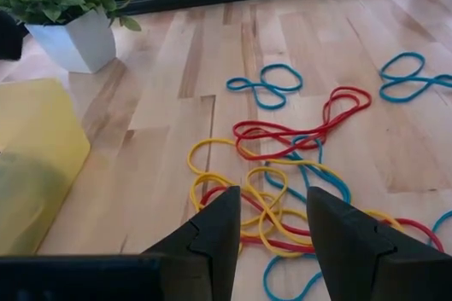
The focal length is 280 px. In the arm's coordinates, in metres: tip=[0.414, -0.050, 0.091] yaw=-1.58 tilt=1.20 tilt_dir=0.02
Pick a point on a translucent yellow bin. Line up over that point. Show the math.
Translucent yellow bin: at (38, 150)
Where the gripper would land: (278, 282)
Offset right in the picture ≈ -0.163 m
Offset up in the picture ≈ 0.076 m
Picture right, in the arm's axes = (cos(yaw), sin(yaw)) = (cos(-1.58), sin(-1.58)) = (-0.009, -1.000)
Picture up, in the arm's axes = (-sin(yaw), cos(yaw)) = (1.000, -0.009)
Move = offset right × picture right + offset up × picture up = -0.163 × (-0.009, -1.000) + 0.076 × (1.000, -0.009) = (0.077, 0.162) m
Goal = tip + move = (0.414, -0.050) + (0.077, 0.162) = (0.491, 0.112) m
Length of the move = √(0.077² + 0.162²) = 0.179 m
Lined up before the move (within 0.02 m)? 0.179 ≥ 0.02, so no
